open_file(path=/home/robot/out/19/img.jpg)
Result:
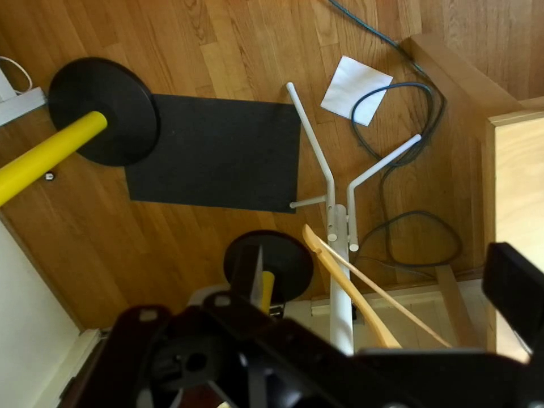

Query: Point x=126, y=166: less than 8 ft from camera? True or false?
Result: true
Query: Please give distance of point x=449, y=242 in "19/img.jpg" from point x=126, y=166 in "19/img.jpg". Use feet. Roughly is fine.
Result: 4
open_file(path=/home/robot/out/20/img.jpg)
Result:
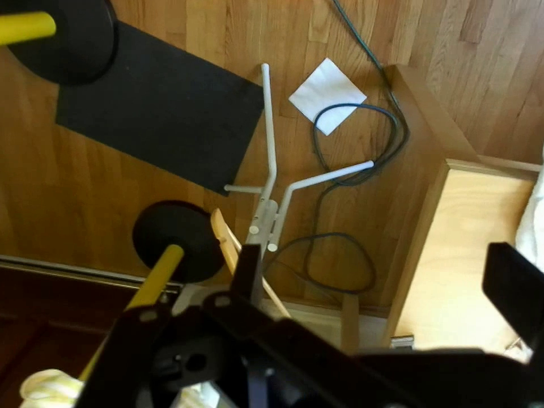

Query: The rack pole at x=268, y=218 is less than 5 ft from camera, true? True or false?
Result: true
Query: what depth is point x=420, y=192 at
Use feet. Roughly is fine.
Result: 4
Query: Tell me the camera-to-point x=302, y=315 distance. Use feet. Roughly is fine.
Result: 5
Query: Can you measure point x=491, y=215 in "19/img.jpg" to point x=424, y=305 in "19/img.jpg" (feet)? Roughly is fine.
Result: 3
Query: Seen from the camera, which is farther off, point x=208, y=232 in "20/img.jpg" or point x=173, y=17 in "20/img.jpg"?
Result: point x=208, y=232 in "20/img.jpg"
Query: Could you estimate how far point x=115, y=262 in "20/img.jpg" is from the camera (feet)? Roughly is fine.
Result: 5
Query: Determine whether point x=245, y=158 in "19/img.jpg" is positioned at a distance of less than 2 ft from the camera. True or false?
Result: false
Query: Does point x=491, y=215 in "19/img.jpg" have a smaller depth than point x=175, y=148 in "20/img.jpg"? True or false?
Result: true
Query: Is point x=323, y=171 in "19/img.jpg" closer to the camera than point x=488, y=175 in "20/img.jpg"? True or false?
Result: false
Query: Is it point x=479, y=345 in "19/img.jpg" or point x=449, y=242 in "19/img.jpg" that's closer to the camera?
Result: point x=479, y=345 in "19/img.jpg"
